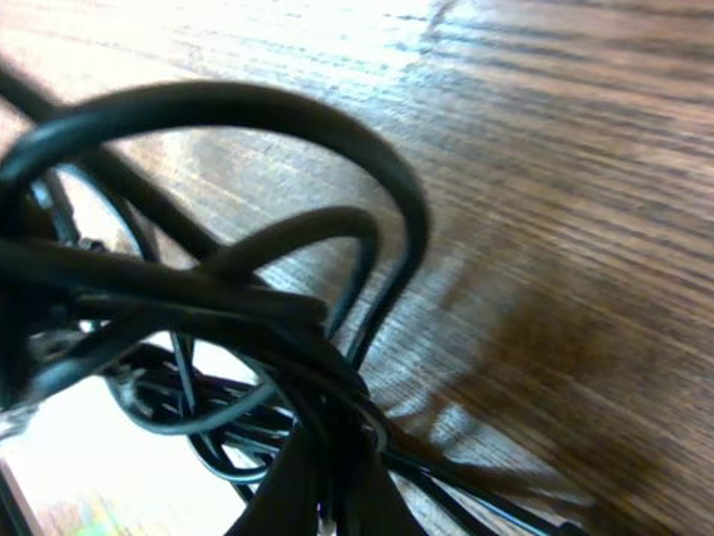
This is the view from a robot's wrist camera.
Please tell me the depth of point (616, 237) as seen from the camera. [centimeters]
8.4cm
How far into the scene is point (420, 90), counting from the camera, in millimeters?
103mm
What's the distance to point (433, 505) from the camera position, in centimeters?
11.2cm
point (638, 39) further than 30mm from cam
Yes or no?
yes
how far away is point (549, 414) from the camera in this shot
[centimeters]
9.4cm
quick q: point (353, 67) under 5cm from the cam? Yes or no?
no
